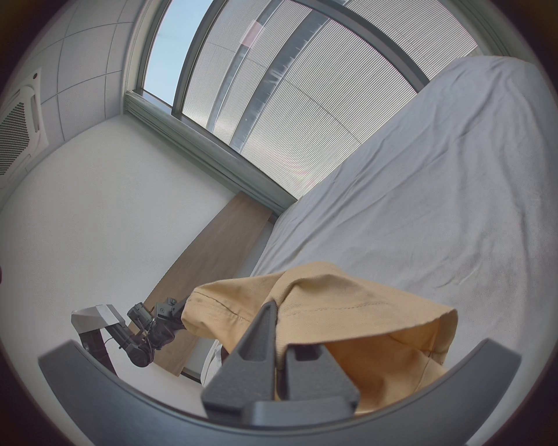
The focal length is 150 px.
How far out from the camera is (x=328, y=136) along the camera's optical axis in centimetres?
101.2

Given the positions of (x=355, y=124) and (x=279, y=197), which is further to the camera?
(x=279, y=197)

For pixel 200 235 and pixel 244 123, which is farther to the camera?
pixel 244 123

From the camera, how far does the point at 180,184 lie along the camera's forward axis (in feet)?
4.01

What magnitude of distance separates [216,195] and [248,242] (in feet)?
1.89

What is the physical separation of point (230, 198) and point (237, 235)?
456 mm

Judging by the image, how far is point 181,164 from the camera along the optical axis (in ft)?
4.37

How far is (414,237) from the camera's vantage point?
23.7 centimetres

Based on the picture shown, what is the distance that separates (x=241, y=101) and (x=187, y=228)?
1138mm

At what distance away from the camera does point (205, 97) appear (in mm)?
1080

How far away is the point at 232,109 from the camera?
110.1 cm

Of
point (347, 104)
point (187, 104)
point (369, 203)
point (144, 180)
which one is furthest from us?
point (187, 104)

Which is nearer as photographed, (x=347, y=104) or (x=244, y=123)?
(x=347, y=104)

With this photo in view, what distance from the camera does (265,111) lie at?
1.04 m

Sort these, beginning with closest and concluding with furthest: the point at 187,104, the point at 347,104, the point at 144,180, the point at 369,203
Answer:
the point at 369,203 < the point at 347,104 < the point at 144,180 < the point at 187,104

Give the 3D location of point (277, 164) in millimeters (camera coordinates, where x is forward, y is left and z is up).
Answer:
(1310, 9, 535)

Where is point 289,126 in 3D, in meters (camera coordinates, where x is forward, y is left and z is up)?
(1.061, -0.090, 0.762)

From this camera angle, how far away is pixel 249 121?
1.13m

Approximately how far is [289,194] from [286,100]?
805mm

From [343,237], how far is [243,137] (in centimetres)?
126.5

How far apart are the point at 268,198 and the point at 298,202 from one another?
11.82 inches

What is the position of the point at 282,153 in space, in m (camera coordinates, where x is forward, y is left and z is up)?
(1.232, -0.031, 0.601)

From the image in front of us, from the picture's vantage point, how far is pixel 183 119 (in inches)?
49.84
